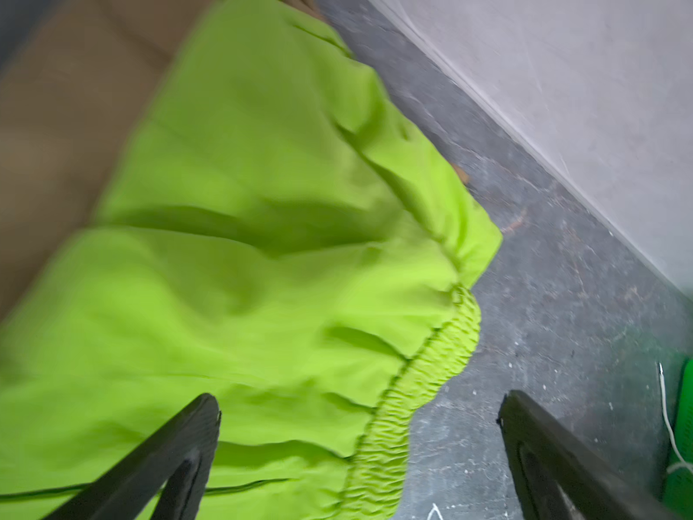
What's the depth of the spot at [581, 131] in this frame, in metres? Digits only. 0.297
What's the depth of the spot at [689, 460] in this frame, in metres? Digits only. 0.461
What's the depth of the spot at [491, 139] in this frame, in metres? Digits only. 0.299
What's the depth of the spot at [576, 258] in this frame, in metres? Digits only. 0.367
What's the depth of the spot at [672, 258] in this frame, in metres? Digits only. 0.434
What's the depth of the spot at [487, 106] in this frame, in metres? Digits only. 0.294
